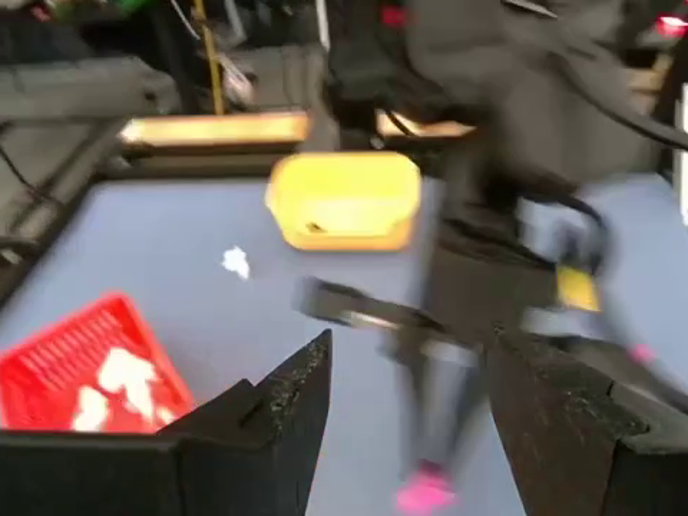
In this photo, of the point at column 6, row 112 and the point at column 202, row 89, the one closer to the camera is the point at column 202, row 89.
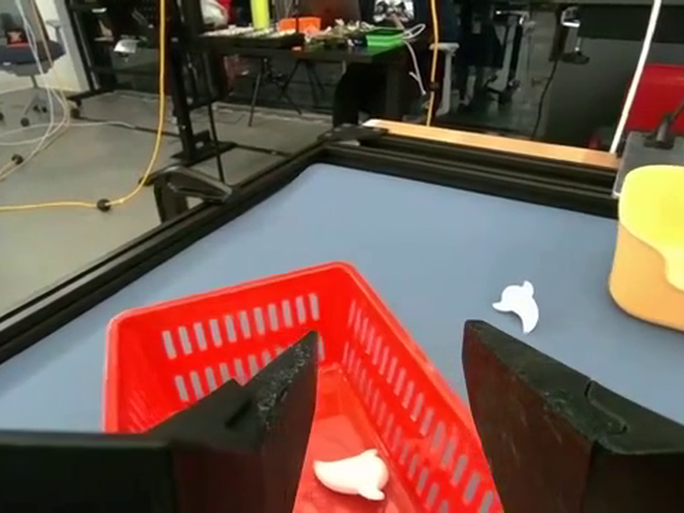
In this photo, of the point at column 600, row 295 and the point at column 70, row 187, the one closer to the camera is the point at column 600, row 295.
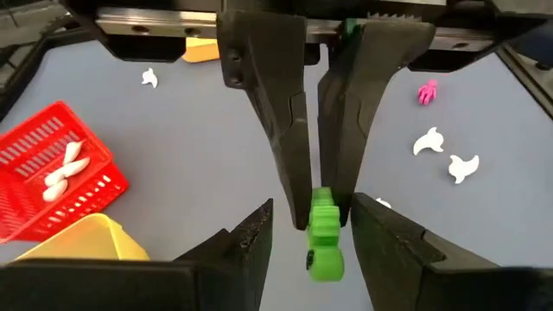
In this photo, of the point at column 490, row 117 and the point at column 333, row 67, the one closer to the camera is the point at column 333, row 67.
